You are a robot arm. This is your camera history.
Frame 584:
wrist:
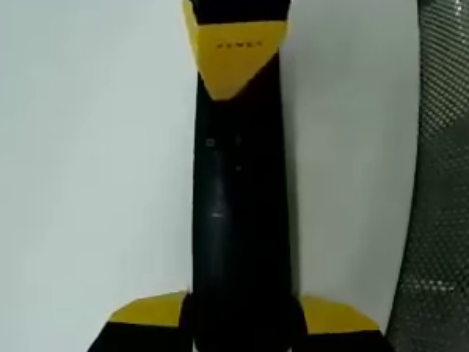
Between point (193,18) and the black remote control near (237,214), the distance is 7 cm.
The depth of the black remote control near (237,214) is 13 cm.
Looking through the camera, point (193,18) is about 8 cm away.
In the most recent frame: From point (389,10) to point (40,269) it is 23 cm.
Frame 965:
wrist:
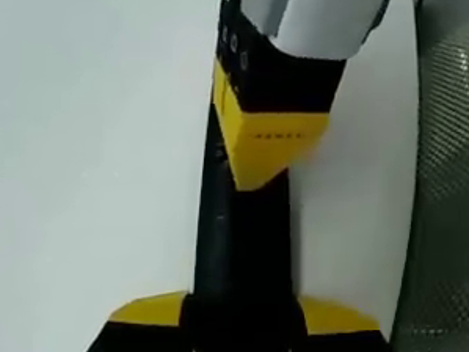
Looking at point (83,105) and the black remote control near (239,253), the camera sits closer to the black remote control near (239,253).
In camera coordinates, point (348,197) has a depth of 15 cm.
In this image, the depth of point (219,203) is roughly 14 cm.
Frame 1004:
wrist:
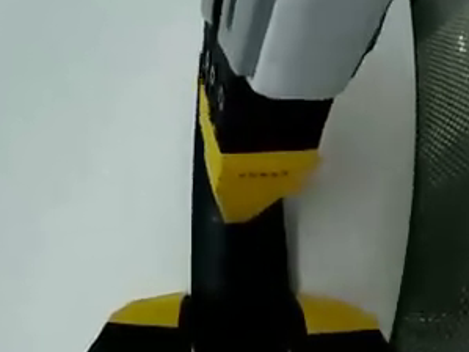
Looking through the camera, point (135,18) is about 20 cm away.
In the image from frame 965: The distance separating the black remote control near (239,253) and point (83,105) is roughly 12 cm.
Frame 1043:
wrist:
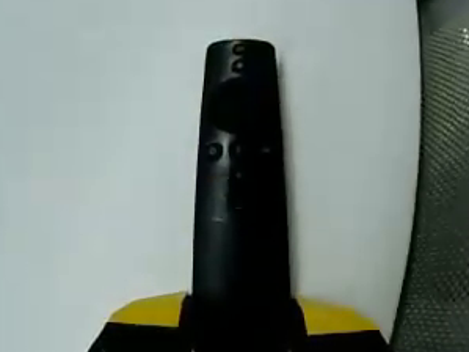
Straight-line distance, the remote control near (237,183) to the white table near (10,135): 14 cm.
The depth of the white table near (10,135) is 17 cm.
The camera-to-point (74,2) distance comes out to 21 cm.
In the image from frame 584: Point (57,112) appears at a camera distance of 15 cm.
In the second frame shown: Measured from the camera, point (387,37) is 19 cm away.
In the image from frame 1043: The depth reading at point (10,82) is 18 cm.
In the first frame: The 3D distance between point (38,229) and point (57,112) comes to 6 cm.
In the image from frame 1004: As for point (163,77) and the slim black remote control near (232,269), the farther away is point (163,77).
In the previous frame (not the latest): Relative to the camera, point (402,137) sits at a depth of 15 cm.
